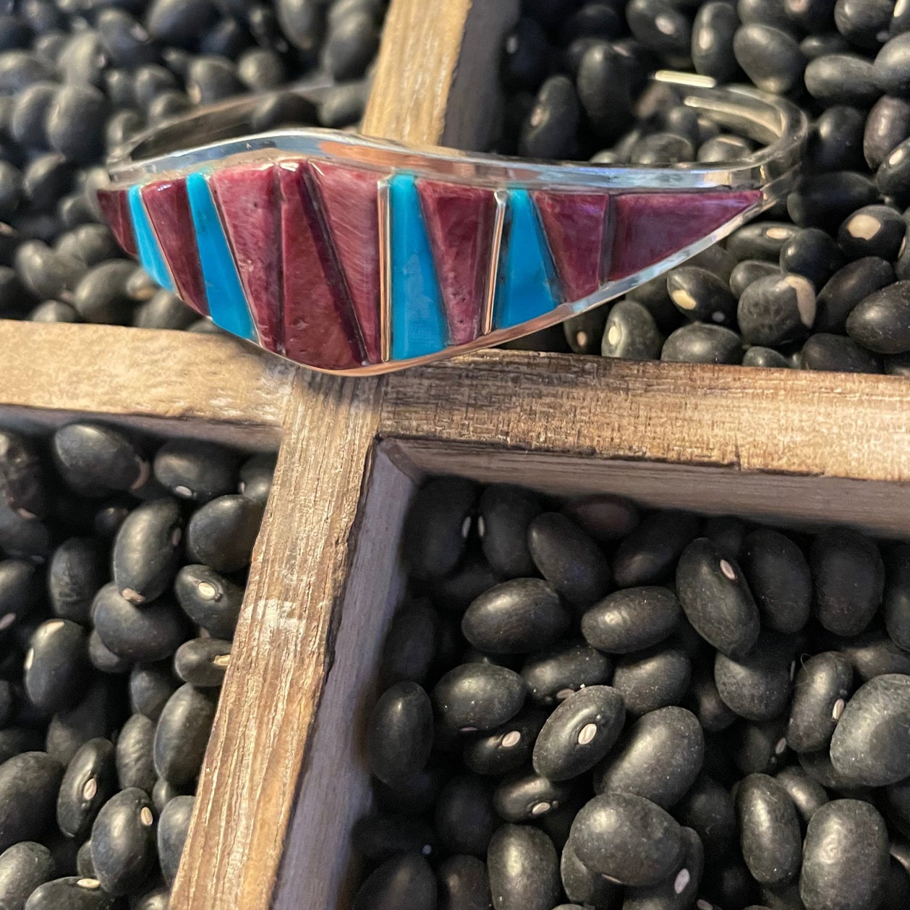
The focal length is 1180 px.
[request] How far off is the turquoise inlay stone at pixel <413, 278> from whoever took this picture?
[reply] 3.9 in, roughly.
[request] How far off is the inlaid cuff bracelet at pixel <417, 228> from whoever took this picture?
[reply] 3.8 in, roughly.
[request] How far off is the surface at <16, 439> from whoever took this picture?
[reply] 4.6 in, roughly.
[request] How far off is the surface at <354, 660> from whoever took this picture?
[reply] 4.0 in, roughly.
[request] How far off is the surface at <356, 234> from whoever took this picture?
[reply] 3.9 in, roughly.
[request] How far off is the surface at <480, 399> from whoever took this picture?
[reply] 4.1 in, roughly.
